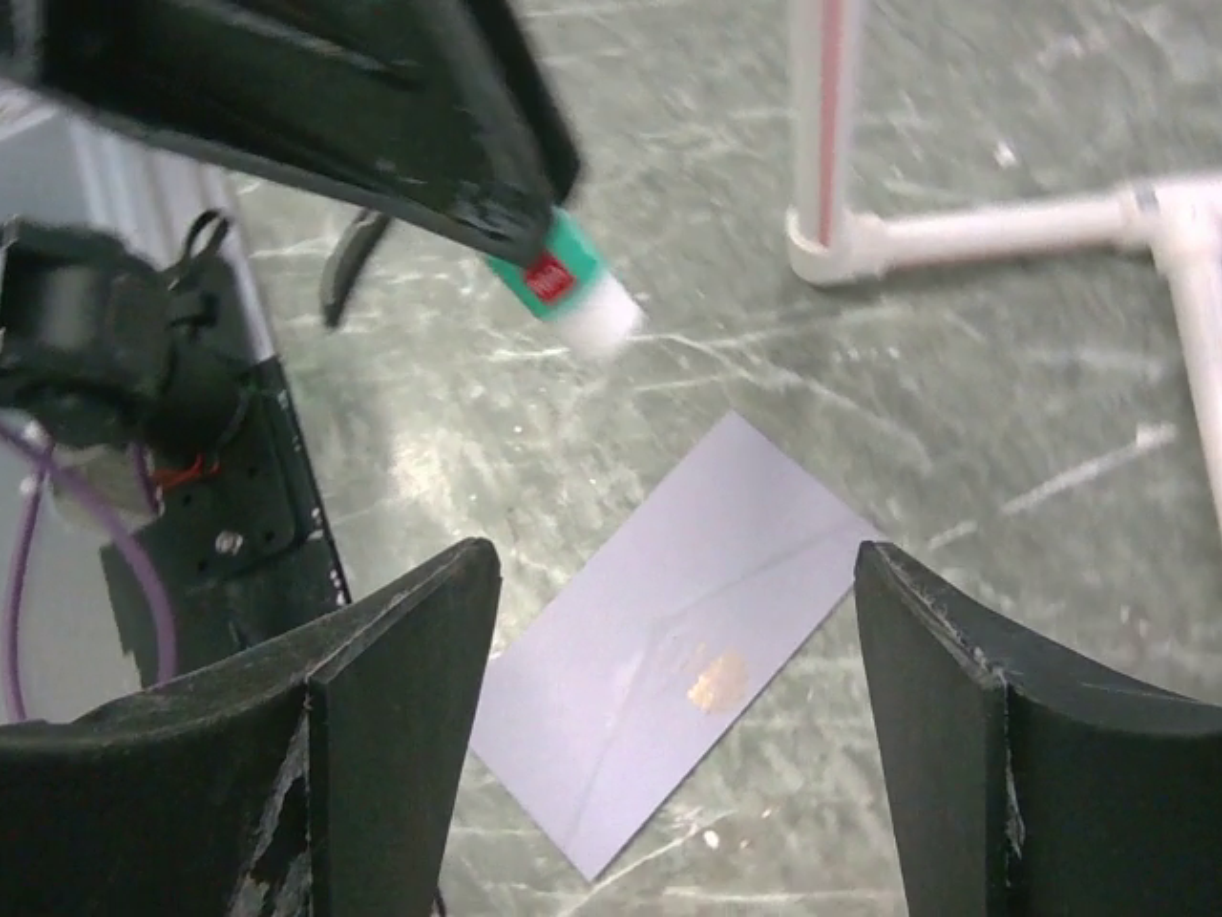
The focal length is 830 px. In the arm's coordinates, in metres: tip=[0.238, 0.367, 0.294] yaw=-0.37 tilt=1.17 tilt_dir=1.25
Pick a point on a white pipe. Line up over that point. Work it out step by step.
White pipe: at (1192, 243)
Going straight down, the gripper lands at: (765, 657)
Error right in the picture ≈ 0.221 m
Error up in the picture ≈ 0.197 m
Picture right, in the arm's axes = (cos(yaw), sin(yaw)) = (cos(-0.37), sin(-0.37)) = (0.932, -0.362)
Picture up, in the arm's axes = (-sin(yaw), cos(yaw)) = (0.362, 0.932)
Move = error right × picture right + error up × picture up = 0.221 × (0.932, -0.362) + 0.197 × (0.362, 0.932) = (0.277, 0.104) m
Target = tip + move = (0.238, 0.367) + (0.277, 0.104) = (0.515, 0.471) m
Distance to move = √(0.277² + 0.104²) = 0.296 m
Lined up already (within 0.02 m)? 0.296 ≥ 0.02, so no
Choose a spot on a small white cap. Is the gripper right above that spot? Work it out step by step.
Small white cap: at (596, 323)
Going straight down, the gripper lands at: (765, 657)
Error right in the picture ≈ -0.021 m
Error up in the picture ≈ 0.053 m
Picture right, in the arm's axes = (cos(yaw), sin(yaw)) = (cos(-0.37), sin(-0.37)) = (0.932, -0.362)
Picture up, in the arm's axes = (-sin(yaw), cos(yaw)) = (0.362, 0.932)
Move = error right × picture right + error up × picture up = -0.021 × (0.932, -0.362) + 0.053 × (0.362, 0.932) = (0.000, 0.057) m
Target = tip + move = (0.238, 0.367) + (0.000, 0.057) = (0.238, 0.424) m
Distance to move = √(0.000² + 0.057²) = 0.057 m
Lined up (within 0.02 m)? 0.057 ≥ 0.02, so no
